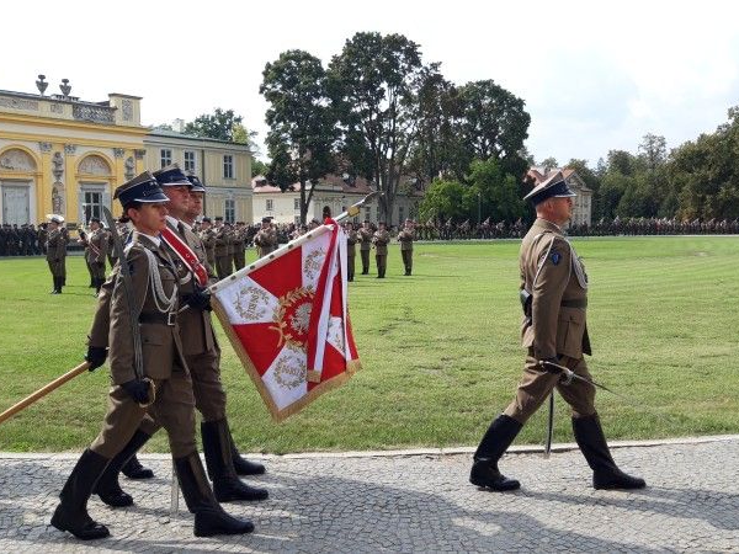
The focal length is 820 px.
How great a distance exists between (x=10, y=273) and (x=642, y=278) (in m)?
20.5

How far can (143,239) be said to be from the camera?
5128 millimetres

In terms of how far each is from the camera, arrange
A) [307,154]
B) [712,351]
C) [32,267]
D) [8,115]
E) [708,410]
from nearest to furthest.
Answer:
[708,410] < [712,351] < [32,267] < [8,115] < [307,154]

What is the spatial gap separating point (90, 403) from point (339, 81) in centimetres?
5916

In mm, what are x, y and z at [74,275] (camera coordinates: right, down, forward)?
(-9983, -63, 28331)

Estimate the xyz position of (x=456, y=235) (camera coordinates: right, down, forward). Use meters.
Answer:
(7.13, -3.38, 67.41)

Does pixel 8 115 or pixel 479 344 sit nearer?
pixel 479 344

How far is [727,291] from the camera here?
19270 millimetres

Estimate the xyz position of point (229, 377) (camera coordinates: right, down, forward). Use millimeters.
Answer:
(-1584, 1140, 9430)

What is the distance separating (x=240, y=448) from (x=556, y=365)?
2.83 metres

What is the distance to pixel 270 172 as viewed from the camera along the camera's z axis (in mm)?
64224

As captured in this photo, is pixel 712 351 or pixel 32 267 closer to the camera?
pixel 712 351

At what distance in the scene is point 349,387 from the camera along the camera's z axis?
29.1ft

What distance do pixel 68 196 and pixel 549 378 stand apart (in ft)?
158

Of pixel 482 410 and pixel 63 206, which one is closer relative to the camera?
pixel 482 410

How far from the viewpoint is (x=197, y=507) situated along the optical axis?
5.02 metres

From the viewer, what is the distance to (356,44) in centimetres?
6658

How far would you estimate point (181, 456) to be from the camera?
5068 mm

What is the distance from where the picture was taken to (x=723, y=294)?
1838cm

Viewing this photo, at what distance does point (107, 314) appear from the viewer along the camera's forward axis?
527cm

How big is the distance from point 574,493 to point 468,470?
840 mm

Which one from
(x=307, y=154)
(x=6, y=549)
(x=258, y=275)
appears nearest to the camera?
(x=6, y=549)

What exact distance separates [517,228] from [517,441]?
6691 cm
